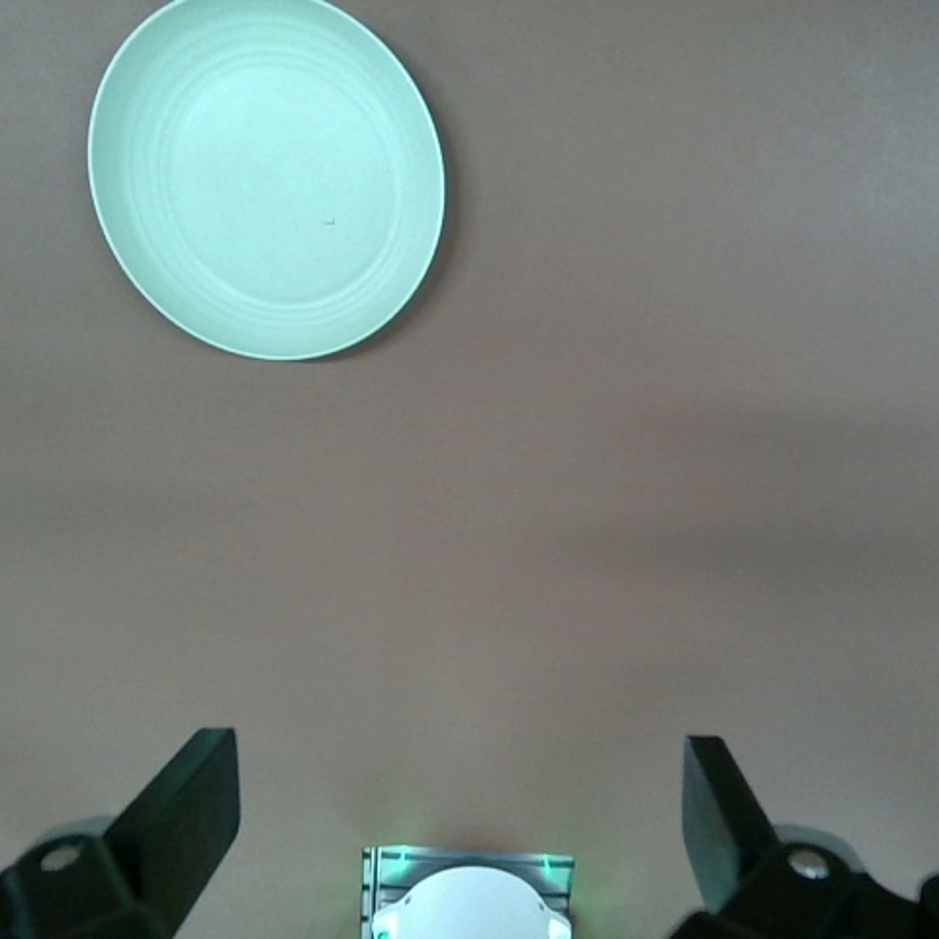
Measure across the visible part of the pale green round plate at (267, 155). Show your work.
Physical span ≈ 22.5 cm
Edges: (90, 179), (443, 179)
Apparent span = 443 − 90 = 353 px
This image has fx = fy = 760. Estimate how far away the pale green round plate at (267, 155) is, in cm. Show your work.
Depth = focal length × physical span / apparent span = 760 × 22.5 / 353 = 48.4 cm
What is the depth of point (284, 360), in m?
0.545
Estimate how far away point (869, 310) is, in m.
0.546
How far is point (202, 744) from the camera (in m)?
0.139
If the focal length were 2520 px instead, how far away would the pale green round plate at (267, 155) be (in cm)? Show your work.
Depth = focal length × physical span / apparent span = 2520 × 22.5 / 353 = 160.6 cm
